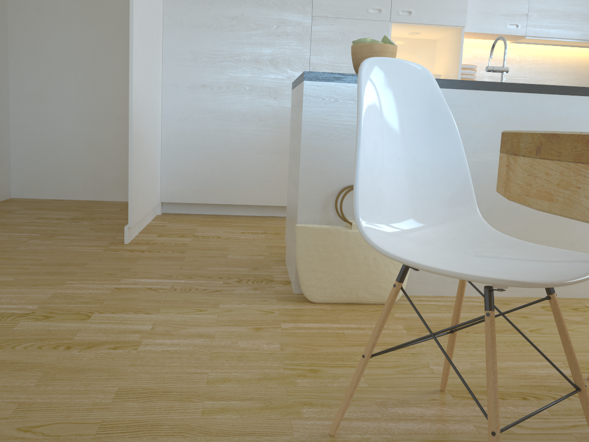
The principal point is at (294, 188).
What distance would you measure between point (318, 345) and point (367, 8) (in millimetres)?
2907

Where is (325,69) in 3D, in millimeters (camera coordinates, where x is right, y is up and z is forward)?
(239, 907, 3886)

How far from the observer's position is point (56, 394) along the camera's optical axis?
1327 millimetres

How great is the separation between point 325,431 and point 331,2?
3.28 meters

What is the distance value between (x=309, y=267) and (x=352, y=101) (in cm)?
71

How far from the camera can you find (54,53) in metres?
4.27

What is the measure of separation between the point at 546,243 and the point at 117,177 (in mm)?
3450

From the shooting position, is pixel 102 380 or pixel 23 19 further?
pixel 23 19

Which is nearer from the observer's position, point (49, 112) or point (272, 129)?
point (272, 129)

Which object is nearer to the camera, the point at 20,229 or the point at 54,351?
the point at 54,351

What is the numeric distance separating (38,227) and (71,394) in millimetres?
2261

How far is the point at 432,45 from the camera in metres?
4.52

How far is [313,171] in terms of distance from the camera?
216 centimetres

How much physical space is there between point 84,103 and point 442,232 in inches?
152

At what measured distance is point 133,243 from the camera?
9.79 feet

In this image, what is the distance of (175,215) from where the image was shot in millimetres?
3919

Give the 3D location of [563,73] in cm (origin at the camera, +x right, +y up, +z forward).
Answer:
(246, 106, 466)

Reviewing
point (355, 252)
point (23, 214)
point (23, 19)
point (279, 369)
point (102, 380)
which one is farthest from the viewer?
point (23, 19)

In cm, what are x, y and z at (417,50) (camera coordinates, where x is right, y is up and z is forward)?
(109, 123, 451)

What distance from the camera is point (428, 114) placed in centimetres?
131

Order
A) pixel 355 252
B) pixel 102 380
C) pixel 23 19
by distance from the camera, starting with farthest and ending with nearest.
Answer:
pixel 23 19
pixel 355 252
pixel 102 380

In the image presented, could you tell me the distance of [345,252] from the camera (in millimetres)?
2060

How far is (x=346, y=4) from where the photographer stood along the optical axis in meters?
3.84
